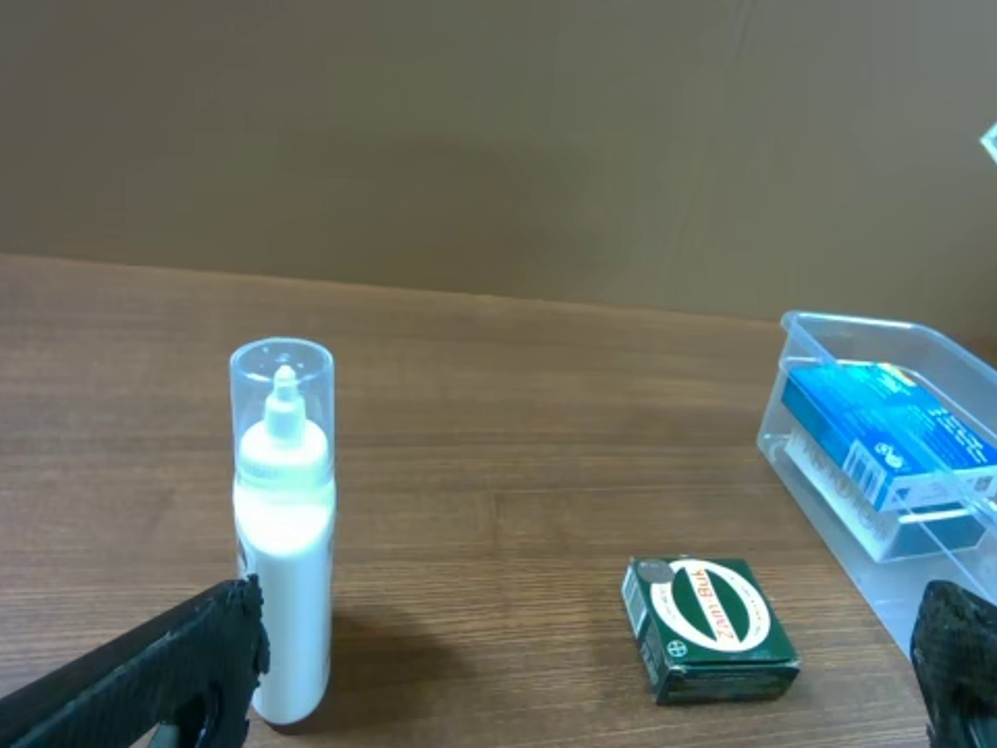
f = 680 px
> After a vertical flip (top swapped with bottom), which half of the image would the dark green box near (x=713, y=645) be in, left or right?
right
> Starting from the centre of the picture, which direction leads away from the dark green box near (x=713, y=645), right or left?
left
